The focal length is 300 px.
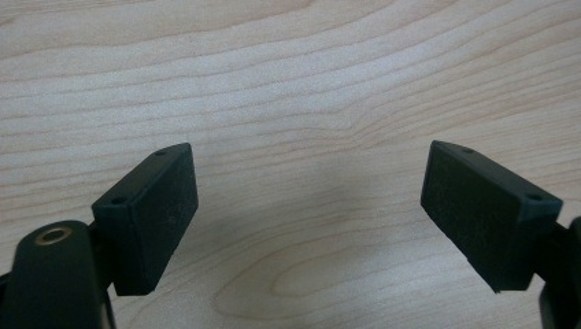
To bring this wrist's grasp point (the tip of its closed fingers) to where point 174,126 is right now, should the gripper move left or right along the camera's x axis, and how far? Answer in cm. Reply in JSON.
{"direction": "left", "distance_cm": 5.2}

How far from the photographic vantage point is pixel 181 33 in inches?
5.13

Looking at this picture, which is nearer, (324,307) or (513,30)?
(324,307)

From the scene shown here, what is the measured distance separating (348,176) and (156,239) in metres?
0.08

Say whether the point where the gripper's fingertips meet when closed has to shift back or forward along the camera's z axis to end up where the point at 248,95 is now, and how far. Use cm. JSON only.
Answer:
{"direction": "forward", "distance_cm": 2.0}

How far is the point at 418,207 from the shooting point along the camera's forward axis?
12.6cm

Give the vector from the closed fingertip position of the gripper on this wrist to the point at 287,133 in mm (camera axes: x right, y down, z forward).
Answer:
(-6, -9, 19)

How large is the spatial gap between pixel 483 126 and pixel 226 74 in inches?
4.75

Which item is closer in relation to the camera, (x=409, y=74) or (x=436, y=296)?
(x=436, y=296)

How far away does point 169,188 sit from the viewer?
0.270 ft

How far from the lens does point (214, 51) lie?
0.428 ft

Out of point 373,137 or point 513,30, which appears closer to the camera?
point 373,137

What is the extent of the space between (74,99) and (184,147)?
0.204 ft

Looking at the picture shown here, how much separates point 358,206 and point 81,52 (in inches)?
5.19

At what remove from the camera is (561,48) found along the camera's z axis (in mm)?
151

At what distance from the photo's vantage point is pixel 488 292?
121mm

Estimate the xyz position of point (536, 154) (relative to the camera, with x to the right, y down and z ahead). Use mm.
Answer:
(116, -5, 139)

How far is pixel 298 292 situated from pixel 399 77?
0.10 m

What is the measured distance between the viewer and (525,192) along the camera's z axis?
0.224 ft

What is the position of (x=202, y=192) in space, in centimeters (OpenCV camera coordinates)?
(-3.5, 1.1, 11.7)

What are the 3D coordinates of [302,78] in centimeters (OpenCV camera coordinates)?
(0.5, -3.8, 13.3)

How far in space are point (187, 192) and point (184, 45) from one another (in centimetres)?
7.2

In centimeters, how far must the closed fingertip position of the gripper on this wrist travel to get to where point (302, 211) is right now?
2.7

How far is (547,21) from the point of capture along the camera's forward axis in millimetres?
154

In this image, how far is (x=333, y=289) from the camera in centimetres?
11.5
